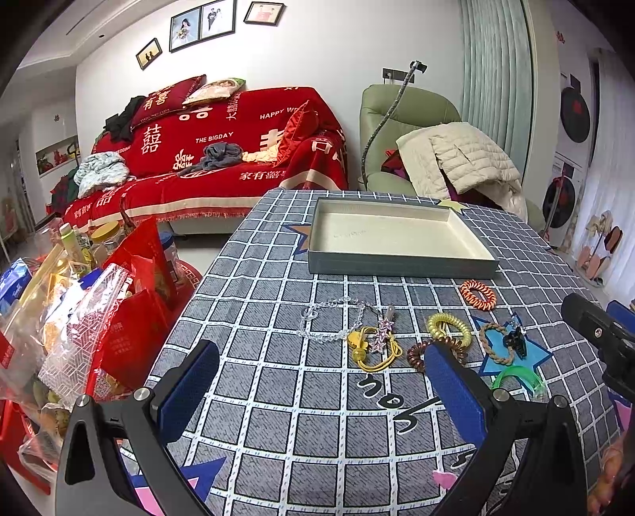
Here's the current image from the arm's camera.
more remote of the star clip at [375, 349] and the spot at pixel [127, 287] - the spot at pixel [127, 287]
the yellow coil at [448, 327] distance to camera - 249 mm
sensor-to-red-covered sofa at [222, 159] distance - 1278 mm
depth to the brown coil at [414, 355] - 215 mm
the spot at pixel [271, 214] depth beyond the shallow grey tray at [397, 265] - 176 mm
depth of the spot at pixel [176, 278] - 583 mm
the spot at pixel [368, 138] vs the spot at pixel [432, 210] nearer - the spot at pixel [432, 210]
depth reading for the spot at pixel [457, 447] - 139 mm
